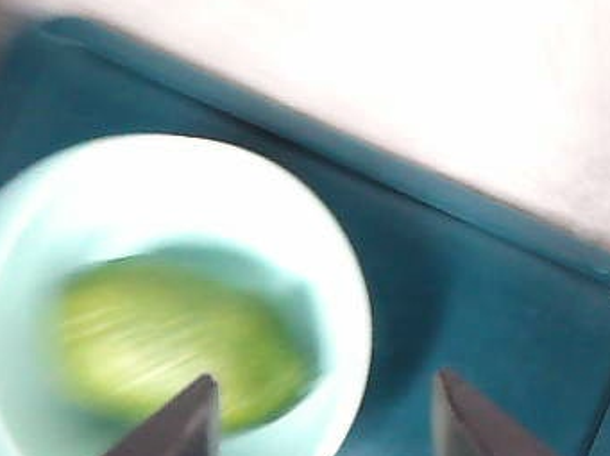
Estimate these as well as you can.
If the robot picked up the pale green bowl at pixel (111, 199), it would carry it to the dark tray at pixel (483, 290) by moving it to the right in the frame.
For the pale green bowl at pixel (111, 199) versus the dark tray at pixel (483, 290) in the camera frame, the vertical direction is up.
